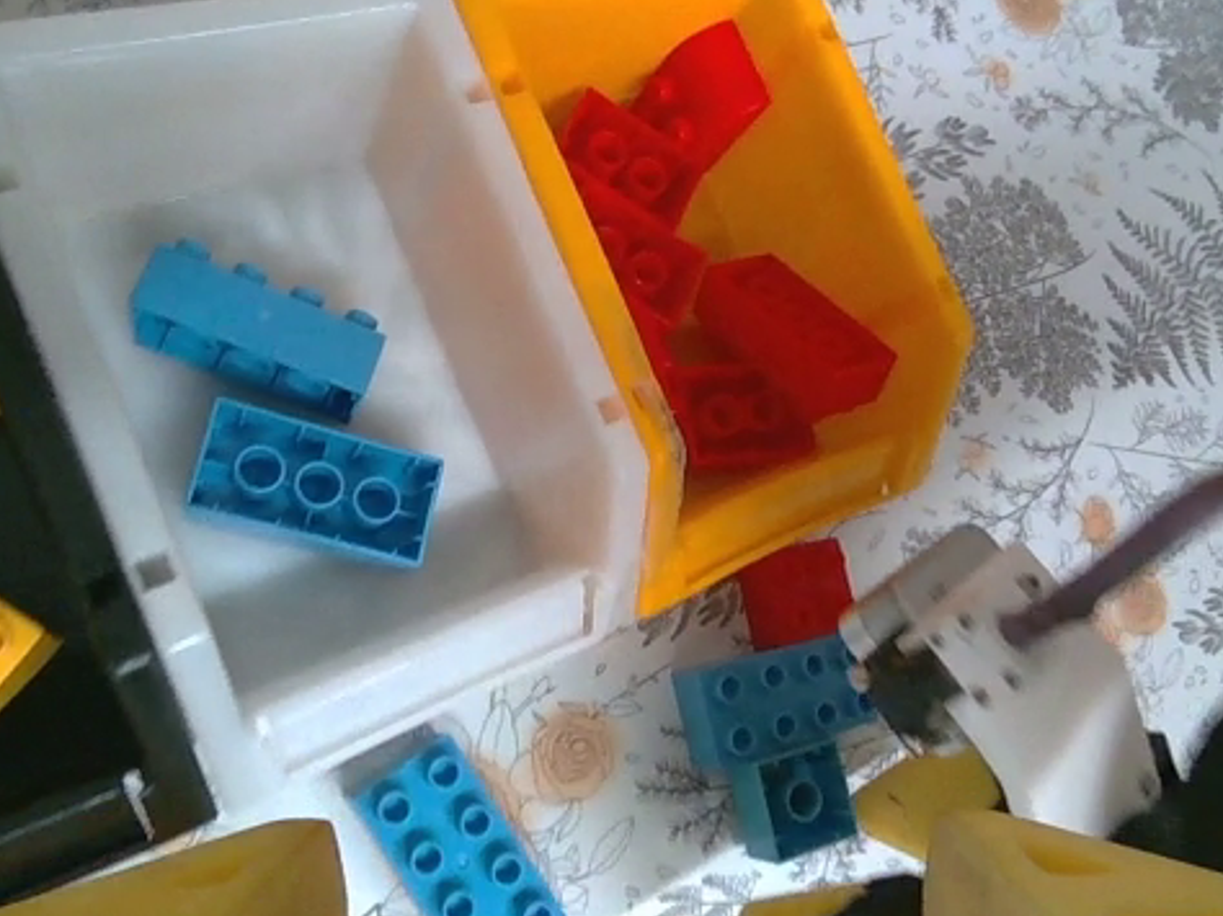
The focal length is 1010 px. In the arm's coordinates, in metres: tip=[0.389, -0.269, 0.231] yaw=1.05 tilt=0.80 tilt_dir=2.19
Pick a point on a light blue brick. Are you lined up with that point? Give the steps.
Light blue brick: at (460, 857)
Spot straight below the gripper: (334, 795)
Error right in the image ≈ 0.033 m
Error up in the image ≈ -0.017 m
Image right, in the arm's axes = (cos(yaw), sin(yaw)) = (cos(1.05), sin(1.05)) = (0.498, 0.867)
Image up, in the arm's axes = (-sin(yaw), cos(yaw)) = (-0.867, 0.498)
Move = error right * image right + error up * image up = 0.033 * (0.498, 0.867) + (-0.017) * (-0.867, 0.498) = (0.031, 0.020) m
Target = tip + move = (0.389, -0.269) + (0.031, 0.020) = (0.420, -0.249) m
Length of the move = sqrt(0.031^2 + 0.020^2) = 0.037 m
Lined up (within 0.02 m)? 0.037 >= 0.02, so no
